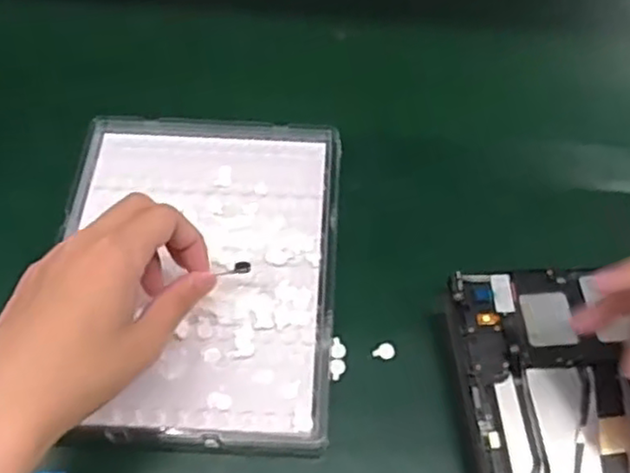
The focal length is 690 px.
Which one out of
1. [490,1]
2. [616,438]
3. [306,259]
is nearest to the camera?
[616,438]

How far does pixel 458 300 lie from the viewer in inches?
15.24

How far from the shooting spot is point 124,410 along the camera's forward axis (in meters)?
0.368

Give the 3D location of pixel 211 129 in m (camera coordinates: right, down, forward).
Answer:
(-0.071, -0.073, 0.467)

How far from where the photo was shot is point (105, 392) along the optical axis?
30.9cm

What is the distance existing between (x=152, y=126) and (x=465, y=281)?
0.236 meters

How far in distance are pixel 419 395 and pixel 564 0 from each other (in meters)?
0.399

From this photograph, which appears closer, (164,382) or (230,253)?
(164,382)

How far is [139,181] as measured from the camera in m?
0.444

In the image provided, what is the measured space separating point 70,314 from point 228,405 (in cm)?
10.5

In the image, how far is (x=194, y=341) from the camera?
1.276 ft

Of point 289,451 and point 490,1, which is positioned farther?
point 490,1

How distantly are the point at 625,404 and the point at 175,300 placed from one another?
237 millimetres

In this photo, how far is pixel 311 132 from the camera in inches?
18.39

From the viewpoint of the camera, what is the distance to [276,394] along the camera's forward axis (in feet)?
1.223

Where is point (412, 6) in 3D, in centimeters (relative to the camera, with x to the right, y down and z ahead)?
(9.7, -22.8, 67.3)

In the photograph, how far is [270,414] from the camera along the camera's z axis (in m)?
0.366

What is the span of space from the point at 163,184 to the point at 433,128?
0.203 metres

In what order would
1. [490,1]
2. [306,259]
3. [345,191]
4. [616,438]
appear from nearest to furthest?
1. [616,438]
2. [306,259]
3. [345,191]
4. [490,1]

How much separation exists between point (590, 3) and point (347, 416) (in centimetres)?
42.6

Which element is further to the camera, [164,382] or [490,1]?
[490,1]

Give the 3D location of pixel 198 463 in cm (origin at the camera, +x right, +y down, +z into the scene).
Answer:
(-6.4, 12.5, 38.1)

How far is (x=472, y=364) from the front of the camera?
1.202ft
